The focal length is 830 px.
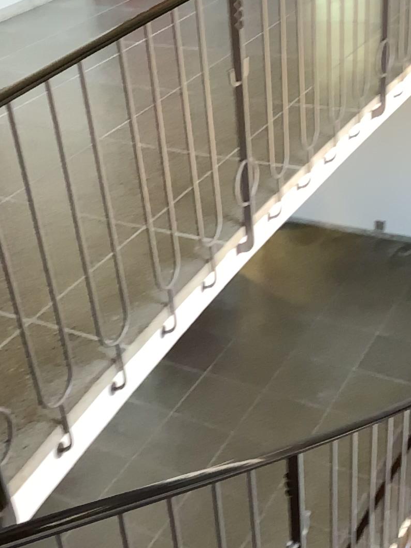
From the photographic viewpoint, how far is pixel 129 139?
2703mm

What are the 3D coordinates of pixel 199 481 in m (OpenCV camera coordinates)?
(-0.01, 0.48, 1.92)

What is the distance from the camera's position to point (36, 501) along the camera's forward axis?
86.0 inches

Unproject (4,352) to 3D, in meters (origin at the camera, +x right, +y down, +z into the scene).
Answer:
(-0.61, 0.24, 2.53)

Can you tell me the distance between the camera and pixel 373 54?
393 centimetres

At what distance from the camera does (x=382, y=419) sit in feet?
9.16

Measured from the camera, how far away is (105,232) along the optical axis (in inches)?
102

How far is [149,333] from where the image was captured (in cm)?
269

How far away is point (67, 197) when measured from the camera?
2.56 m

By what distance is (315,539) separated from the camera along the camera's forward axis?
8.28 ft

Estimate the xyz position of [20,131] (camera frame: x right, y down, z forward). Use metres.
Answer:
(-0.89, -0.69, 4.01)

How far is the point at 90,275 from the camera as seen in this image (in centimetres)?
286
